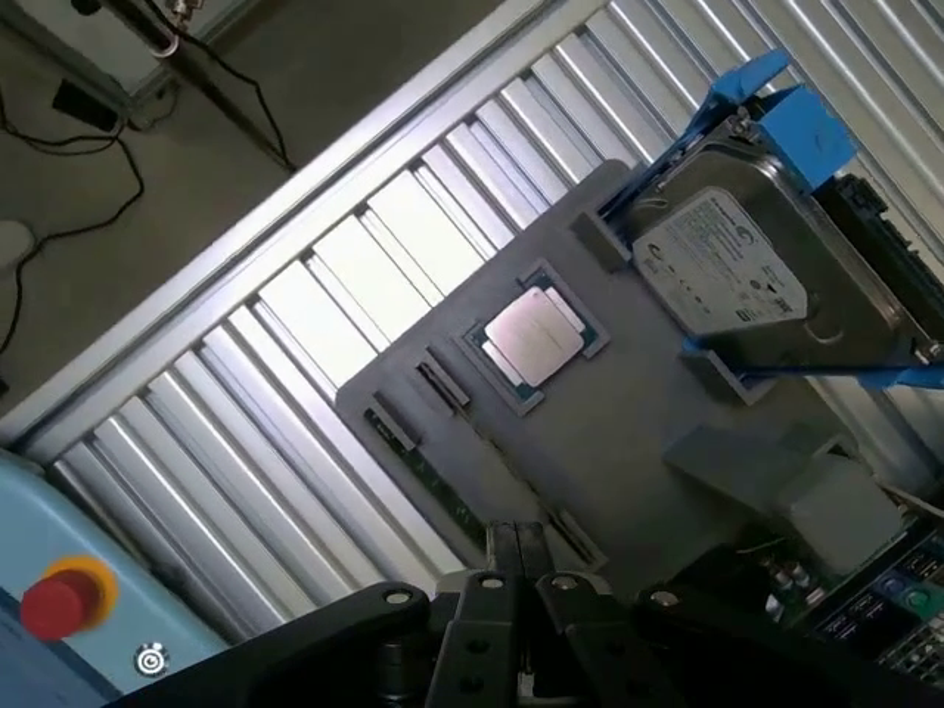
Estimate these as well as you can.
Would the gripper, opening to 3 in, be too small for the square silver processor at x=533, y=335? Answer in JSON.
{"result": false}
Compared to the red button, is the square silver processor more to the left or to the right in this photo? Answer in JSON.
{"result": "right"}
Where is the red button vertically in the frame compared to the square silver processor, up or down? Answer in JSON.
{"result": "down"}
